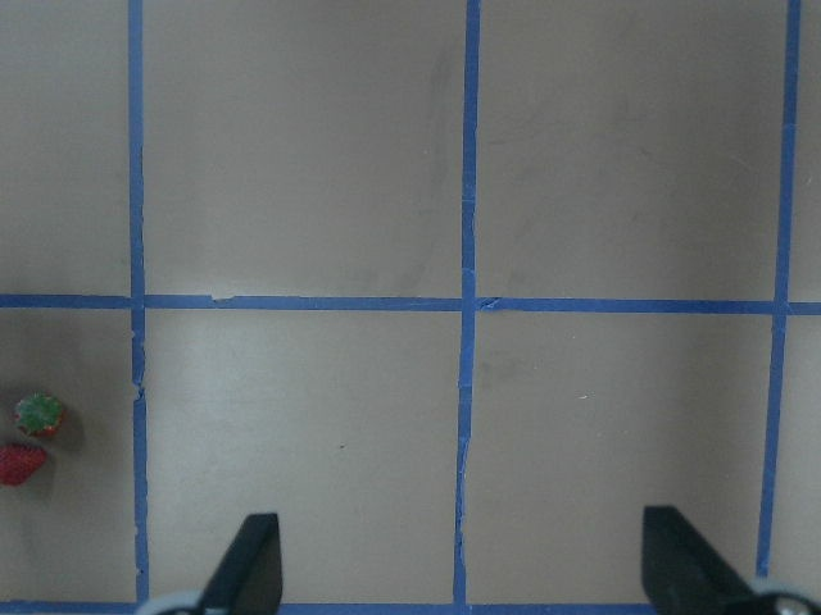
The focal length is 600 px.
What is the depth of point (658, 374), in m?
0.450
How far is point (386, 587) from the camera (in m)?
0.459
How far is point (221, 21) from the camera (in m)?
0.422
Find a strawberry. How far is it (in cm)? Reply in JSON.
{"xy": [21, 460], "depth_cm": 42.4}
